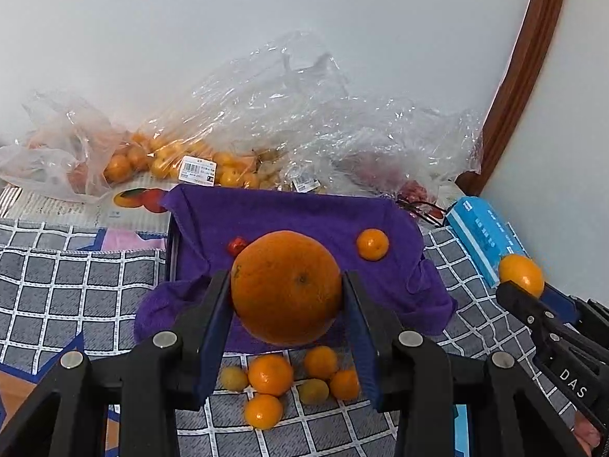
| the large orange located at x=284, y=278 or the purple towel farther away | purple towel |
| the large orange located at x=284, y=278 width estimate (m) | 0.04 |
